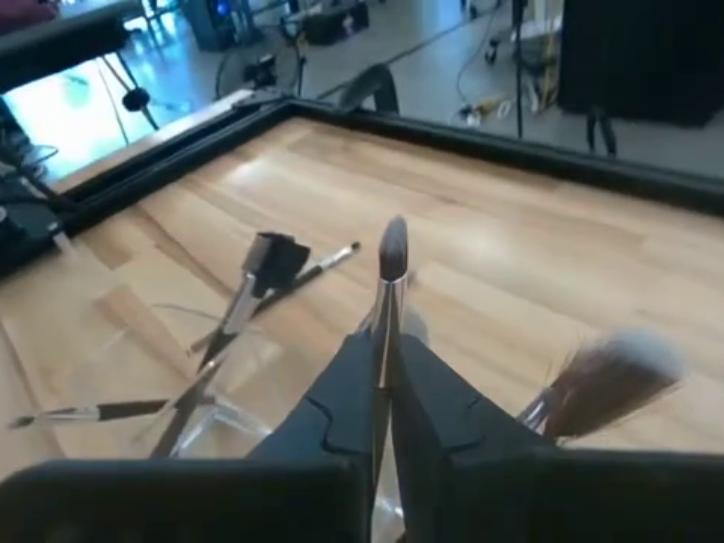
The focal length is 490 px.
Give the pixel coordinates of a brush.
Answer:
(386, 326)

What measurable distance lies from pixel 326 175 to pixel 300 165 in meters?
0.04

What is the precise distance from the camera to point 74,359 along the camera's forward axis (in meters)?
0.33

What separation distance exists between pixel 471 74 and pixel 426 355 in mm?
3059

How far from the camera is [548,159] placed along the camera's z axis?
402 mm

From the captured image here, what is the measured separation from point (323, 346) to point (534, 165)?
0.24 m

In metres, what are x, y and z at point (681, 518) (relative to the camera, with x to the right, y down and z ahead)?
(0.024, 0.019, 0.038)

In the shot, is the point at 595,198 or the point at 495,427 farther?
the point at 595,198

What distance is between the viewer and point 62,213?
475 mm

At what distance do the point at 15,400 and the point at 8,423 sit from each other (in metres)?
0.02

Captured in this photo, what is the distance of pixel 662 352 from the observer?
0.26 m

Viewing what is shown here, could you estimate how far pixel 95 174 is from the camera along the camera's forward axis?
0.56m

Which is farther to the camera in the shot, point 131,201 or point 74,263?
point 131,201

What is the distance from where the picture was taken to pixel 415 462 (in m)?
0.08

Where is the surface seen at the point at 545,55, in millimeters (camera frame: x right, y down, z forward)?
(905, -1074, 2495)

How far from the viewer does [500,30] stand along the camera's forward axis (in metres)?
3.27

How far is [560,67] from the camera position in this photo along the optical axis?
218.1cm

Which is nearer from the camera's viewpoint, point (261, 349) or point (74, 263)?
point (261, 349)
